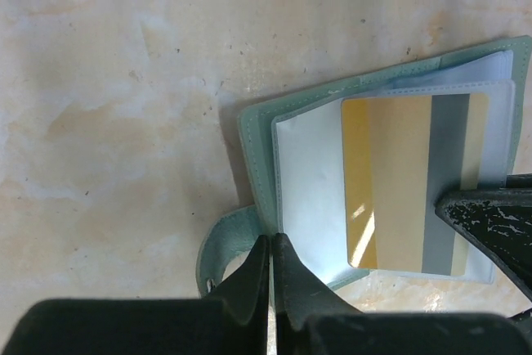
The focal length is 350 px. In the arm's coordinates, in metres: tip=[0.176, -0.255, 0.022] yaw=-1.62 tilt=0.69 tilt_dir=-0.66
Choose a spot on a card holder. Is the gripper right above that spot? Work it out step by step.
Card holder: at (255, 147)
Going straight down, the gripper lands at: (263, 232)
Error right in the image: about -0.005 m
Error up in the image: about 0.040 m
Image right, in the arm's axes = (cos(yaw), sin(yaw)) = (cos(-1.62), sin(-1.62)) = (-0.049, -0.999)
Image up, in the arm's axes = (-sin(yaw), cos(yaw)) = (0.999, -0.049)
Move = error right * image right + error up * image up = -0.005 * (-0.049, -0.999) + 0.040 * (0.999, -0.049) = (0.040, 0.003) m
New position = tip + move = (0.176, -0.255) + (0.040, 0.003) = (0.216, -0.252) m
Length of the move = sqrt(0.040^2 + 0.003^2) = 0.040 m
Lined up (within 0.02 m)? 0.040 >= 0.02, so no
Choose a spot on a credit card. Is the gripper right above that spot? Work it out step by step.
Credit card: at (404, 181)
Going straight down, the gripper lands at: (263, 232)
Error right in the image: about 0.056 m
Error up in the image: about 0.024 m
Image right, in the arm's axes = (cos(yaw), sin(yaw)) = (cos(-1.62), sin(-1.62)) = (-0.049, -0.999)
Image up, in the arm's axes = (-sin(yaw), cos(yaw)) = (0.999, -0.049)
Move = error right * image right + error up * image up = 0.056 * (-0.049, -0.999) + 0.024 * (0.999, -0.049) = (0.021, -0.057) m
New position = tip + move = (0.176, -0.255) + (0.021, -0.057) = (0.197, -0.312) m
Length of the move = sqrt(0.021^2 + (-0.057)^2) = 0.061 m
Lined up (within 0.02 m)? 0.061 >= 0.02, so no
